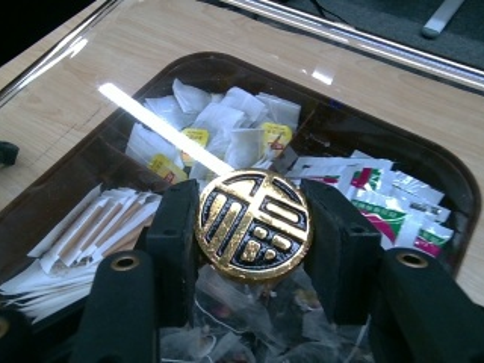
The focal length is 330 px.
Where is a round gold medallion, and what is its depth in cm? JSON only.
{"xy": [251, 223], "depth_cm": 8.9}
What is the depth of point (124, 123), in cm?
26.5
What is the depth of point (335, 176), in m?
0.24
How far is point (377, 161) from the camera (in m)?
0.24
